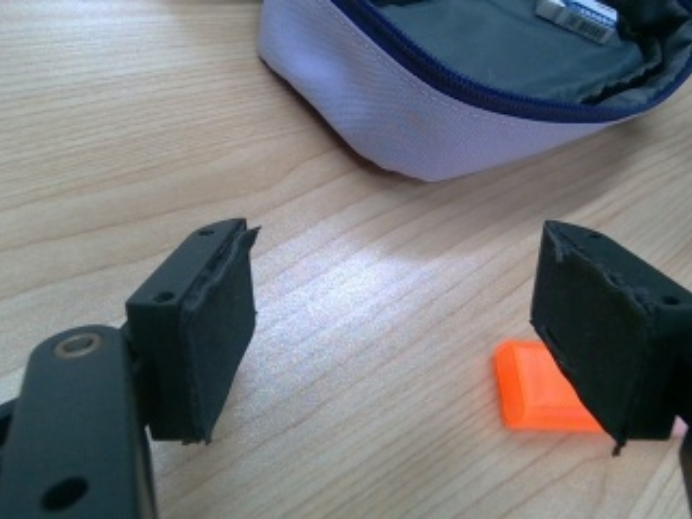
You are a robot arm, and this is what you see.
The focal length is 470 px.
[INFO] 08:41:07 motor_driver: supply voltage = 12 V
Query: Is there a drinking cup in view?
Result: No, there isn't one.
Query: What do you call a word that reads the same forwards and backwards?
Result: A word that reads the same in both directions is called a palindrome.
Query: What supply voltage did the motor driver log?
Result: The motor driver logged a supply voltage of 12 V.
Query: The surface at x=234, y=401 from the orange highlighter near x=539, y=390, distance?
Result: 7.9 centimetres
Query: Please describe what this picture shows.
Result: Two black gripper fingers reach over a light wood-grain surface, with a bright orange object by the right finger and an open pale purple zippered pouch behind them.
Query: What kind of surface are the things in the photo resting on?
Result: They are resting on a light surface with a wood-grain pattern.
